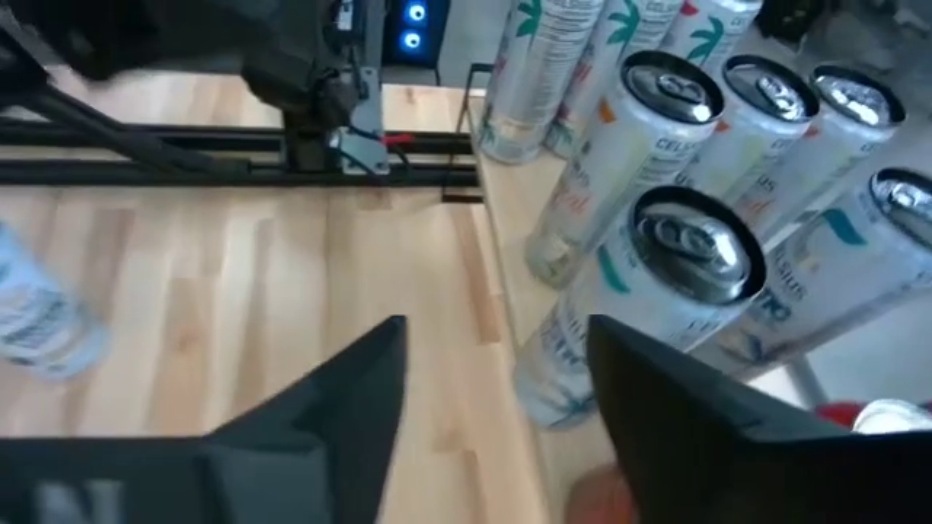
<question>If the white can at column 849, row 267 were in the middle of the frame, which direction, right or left, would the camera turn to put the Arctic Vibe can at column 548, row 26 there instead?</question>
<answer>Left.</answer>
<question>In a top-to-bottom list of what's in the photo, would the white can at column 849, row 267 be placed ahead of the Arctic Vibe can at column 548, row 26?</question>
<answer>No.</answer>
<question>Which half of the photo would a careless crop have to discard to lose the white can at column 849, row 267, left or right?</question>
<answer>Right.</answer>
